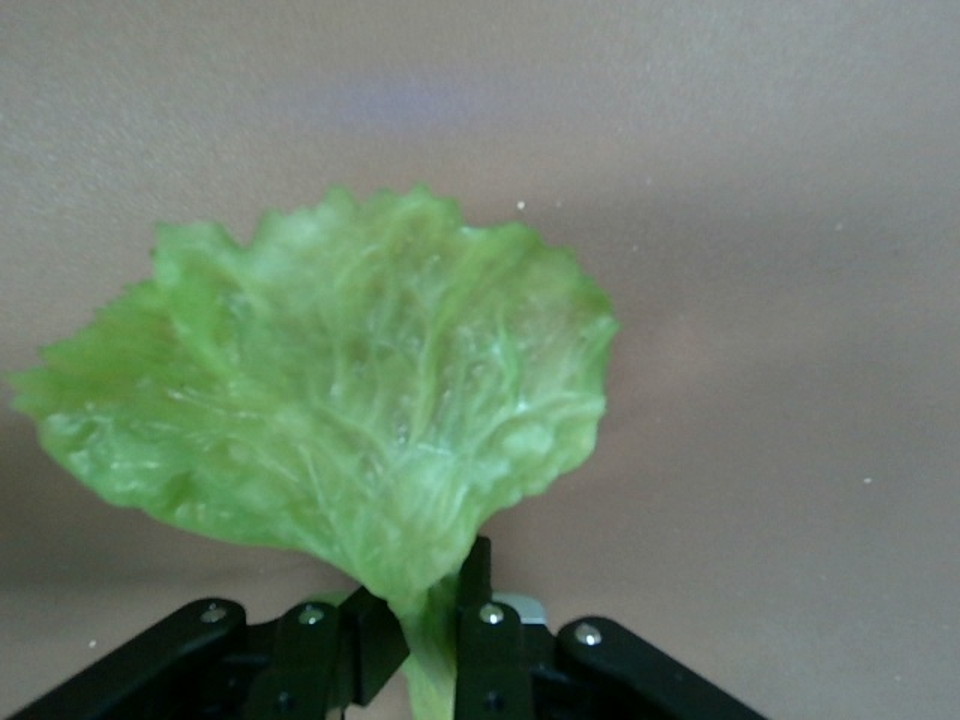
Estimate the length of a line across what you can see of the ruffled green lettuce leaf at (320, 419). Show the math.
Actual size ≈ 8.3 cm
Opposite edges: (235, 542), (462, 219)
Size in the image = sqrt((462 - 235)^2 + (542 - 219)^2) = 395 px
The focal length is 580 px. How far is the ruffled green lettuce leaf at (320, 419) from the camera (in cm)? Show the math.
Distance from the camera = focal length * actual size / size in the image = 580 * 8.3 / 395 = 12.2 cm
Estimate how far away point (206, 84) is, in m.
0.124
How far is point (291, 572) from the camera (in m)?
0.153
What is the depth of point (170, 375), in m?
0.115
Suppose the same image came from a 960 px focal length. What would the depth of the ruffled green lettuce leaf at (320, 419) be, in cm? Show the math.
Distance from the camera = focal length * actual size / size in the image = 960 * 8.3 / 395 = 20.2 cm
